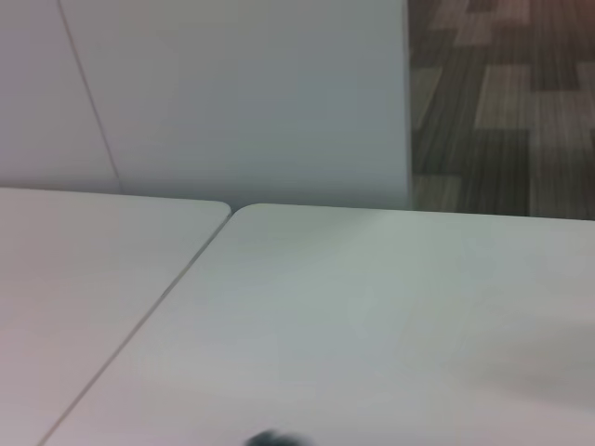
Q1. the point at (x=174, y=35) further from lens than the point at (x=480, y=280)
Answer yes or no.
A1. yes

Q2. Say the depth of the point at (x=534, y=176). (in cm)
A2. 206.9

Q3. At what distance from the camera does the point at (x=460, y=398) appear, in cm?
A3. 39.8

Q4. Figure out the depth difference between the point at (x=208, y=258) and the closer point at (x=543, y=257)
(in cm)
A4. 8.0

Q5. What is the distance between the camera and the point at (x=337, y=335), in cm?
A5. 46.9

